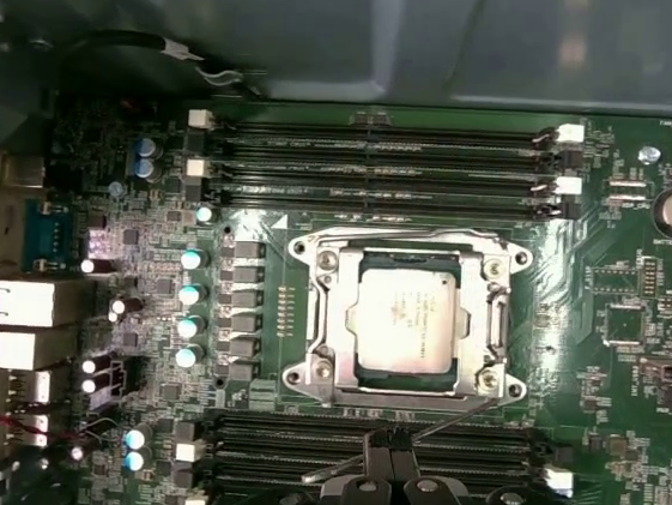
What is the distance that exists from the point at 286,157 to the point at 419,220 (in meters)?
0.063

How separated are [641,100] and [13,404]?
285 mm

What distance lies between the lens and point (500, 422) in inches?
7.82

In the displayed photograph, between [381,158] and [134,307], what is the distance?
0.123 m

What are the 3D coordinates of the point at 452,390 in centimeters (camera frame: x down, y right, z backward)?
(5.8, 4.9, -19.7)

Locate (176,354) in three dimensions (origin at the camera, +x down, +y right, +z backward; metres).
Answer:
(0.044, -0.069, -0.209)

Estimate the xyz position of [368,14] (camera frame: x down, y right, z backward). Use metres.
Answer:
(-0.070, 0.010, -0.138)

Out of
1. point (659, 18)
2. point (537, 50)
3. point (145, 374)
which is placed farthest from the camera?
point (145, 374)

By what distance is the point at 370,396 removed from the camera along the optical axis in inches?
7.93

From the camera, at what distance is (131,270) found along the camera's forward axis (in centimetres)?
21.1

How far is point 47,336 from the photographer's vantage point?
19.1 cm

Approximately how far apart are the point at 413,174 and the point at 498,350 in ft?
0.267

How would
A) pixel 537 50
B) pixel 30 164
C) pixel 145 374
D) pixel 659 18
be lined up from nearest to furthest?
pixel 659 18 < pixel 537 50 < pixel 30 164 < pixel 145 374

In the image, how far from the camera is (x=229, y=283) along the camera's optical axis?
0.679ft

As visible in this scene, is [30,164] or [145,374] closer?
[30,164]

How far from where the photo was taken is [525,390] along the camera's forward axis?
197 mm

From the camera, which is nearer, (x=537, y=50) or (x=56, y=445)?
(x=537, y=50)

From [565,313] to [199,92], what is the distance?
183mm

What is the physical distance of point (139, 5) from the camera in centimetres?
14.2

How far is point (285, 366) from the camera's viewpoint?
8.09 inches

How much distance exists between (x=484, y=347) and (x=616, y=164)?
9.6cm

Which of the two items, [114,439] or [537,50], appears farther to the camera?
[114,439]

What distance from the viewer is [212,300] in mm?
208
